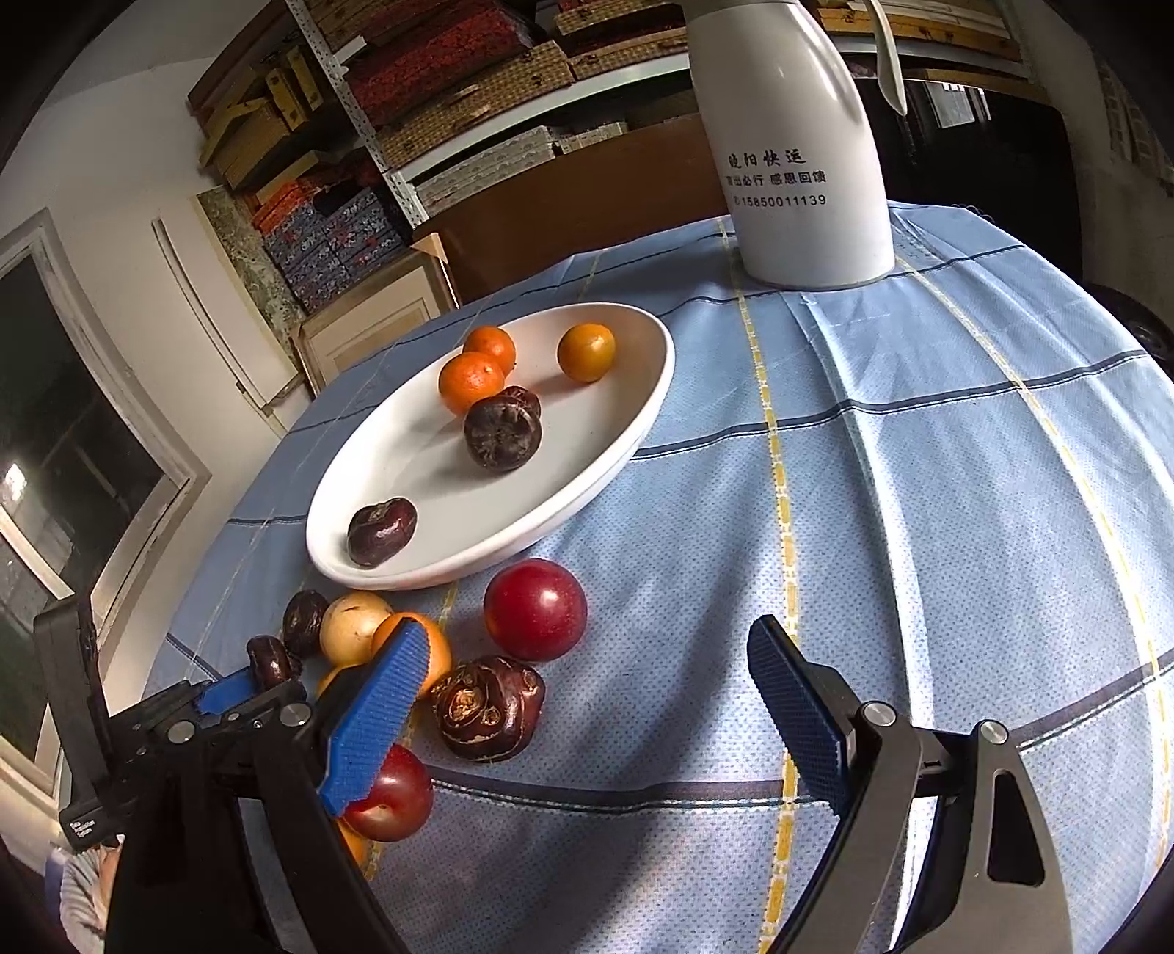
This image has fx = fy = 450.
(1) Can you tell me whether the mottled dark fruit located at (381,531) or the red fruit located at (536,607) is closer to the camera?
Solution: I'd say the red fruit.
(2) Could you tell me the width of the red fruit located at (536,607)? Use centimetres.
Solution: Just about 3.8 centimetres.
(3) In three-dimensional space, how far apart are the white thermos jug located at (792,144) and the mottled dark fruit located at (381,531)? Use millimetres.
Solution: Roughly 361 millimetres.
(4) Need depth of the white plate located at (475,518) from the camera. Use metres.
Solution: The depth is 0.240 metres.
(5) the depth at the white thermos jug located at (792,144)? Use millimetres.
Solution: Looks like 213 millimetres.
